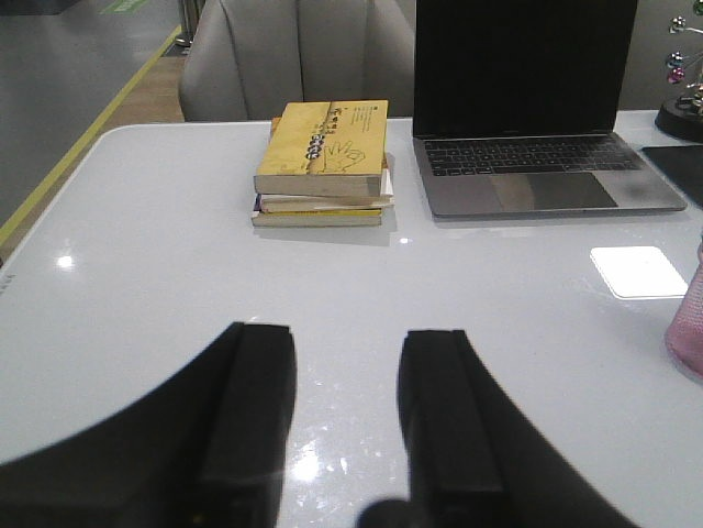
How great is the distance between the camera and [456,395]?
0.091m

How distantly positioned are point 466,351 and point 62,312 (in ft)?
1.707

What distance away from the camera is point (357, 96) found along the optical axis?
3.752 ft

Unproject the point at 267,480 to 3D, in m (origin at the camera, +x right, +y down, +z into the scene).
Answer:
(-0.012, 0.033, 0.075)

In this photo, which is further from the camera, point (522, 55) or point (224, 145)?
point (224, 145)

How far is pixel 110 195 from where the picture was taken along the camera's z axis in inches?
27.72

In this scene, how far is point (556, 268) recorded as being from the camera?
0.569m

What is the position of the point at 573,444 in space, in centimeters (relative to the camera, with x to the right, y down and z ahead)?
(16.5, 15.3, 40.4)

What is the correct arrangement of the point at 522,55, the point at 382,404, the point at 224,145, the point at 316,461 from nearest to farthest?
the point at 316,461, the point at 382,404, the point at 522,55, the point at 224,145

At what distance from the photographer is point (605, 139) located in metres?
0.789

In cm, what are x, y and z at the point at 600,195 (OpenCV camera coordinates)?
(30.5, -5.4, 66.7)

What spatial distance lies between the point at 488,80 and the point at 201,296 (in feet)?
1.644

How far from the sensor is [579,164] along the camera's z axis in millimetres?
729

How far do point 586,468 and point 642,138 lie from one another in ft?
1.941

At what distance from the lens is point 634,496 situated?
1.221 ft

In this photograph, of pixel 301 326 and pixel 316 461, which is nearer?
pixel 316 461

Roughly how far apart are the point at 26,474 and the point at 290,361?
0.157ft

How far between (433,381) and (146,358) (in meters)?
0.438

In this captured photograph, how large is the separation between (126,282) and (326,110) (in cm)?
35.3

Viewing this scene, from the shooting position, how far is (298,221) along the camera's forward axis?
2.074ft

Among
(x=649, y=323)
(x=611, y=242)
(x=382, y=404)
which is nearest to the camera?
(x=382, y=404)

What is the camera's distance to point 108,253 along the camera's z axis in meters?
0.602

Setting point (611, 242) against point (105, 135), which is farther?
point (105, 135)
